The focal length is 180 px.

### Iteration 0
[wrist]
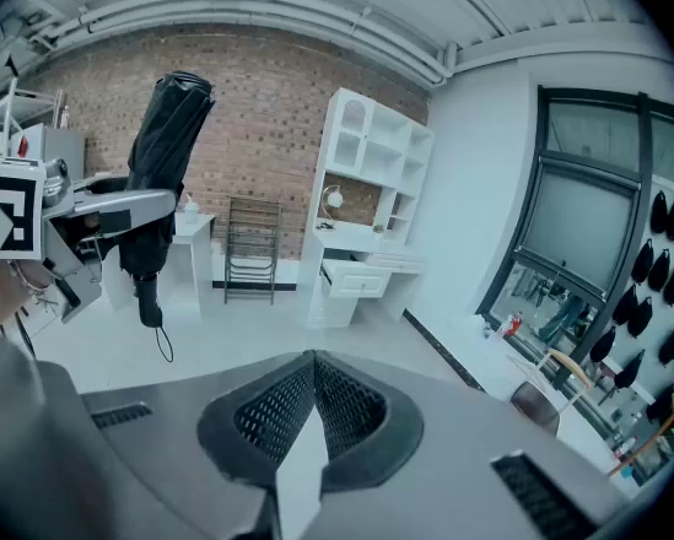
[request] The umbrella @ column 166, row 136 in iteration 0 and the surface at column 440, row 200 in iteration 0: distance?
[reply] about 1.90 meters

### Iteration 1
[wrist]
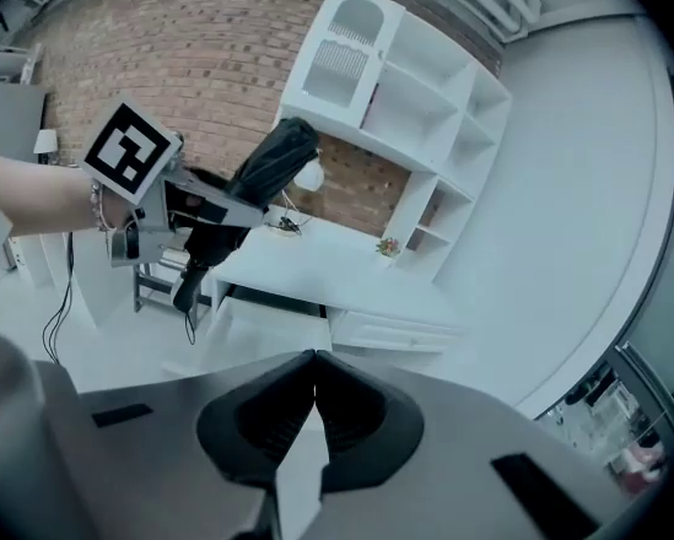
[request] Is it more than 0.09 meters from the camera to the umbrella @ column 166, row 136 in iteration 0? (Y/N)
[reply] Y
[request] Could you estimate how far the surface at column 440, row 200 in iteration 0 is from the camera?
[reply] about 1.56 meters
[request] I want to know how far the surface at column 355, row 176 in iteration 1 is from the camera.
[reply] about 0.94 meters
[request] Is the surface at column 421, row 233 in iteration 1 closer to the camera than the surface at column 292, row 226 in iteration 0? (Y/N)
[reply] Y
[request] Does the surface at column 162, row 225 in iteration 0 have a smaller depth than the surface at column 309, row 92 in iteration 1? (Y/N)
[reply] Y
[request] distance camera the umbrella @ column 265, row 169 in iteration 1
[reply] about 0.19 meters
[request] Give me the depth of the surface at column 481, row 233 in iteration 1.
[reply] about 0.82 meters
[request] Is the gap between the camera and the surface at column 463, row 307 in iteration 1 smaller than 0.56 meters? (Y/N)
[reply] N
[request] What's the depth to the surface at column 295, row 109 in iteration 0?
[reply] about 1.20 meters
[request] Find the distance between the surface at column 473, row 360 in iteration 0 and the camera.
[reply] about 1.26 meters
